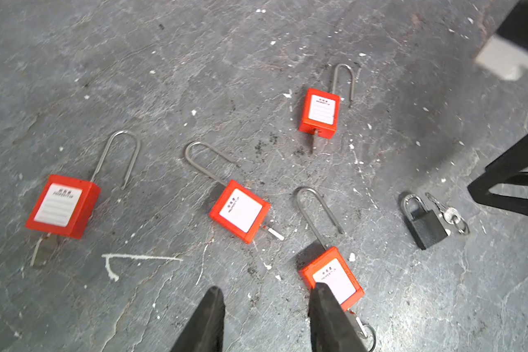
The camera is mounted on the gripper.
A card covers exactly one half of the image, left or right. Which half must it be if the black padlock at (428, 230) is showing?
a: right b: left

b

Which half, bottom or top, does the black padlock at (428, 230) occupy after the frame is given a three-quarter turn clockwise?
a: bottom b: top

b

